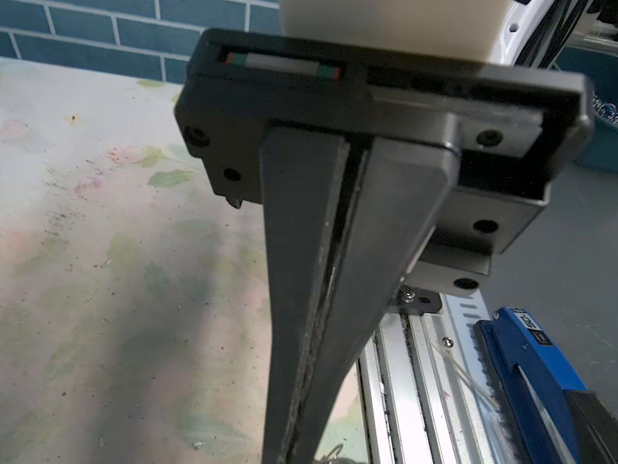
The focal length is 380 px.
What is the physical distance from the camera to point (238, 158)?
0.102 meters

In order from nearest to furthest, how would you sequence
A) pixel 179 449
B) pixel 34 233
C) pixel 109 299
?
pixel 179 449, pixel 109 299, pixel 34 233

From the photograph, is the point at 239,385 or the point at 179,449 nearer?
the point at 179,449

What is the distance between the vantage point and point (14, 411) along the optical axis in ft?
0.731

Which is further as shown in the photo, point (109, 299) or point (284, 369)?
point (109, 299)

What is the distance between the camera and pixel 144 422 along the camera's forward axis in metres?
0.236

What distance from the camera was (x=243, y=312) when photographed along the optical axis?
317 millimetres

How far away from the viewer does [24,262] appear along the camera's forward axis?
30.4 centimetres

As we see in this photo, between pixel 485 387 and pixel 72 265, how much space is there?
365 mm

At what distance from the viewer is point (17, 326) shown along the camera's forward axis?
0.866ft

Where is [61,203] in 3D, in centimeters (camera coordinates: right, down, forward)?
(-24.4, -2.5, 35.9)

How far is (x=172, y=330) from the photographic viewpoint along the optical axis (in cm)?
29.0

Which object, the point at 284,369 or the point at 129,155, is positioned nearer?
the point at 284,369

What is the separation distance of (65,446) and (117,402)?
39 millimetres

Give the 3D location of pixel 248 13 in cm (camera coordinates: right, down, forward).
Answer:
(-9.1, -28.1, 58.4)

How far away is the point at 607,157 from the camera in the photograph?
59.6cm

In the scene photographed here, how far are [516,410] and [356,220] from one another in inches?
11.60

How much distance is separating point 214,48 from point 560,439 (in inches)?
12.68

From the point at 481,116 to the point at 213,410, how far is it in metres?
0.240

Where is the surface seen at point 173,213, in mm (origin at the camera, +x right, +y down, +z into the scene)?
(-139, -15, 381)

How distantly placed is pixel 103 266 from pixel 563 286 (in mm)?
466

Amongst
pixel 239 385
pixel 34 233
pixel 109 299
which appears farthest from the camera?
pixel 34 233

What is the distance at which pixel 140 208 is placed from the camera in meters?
0.377
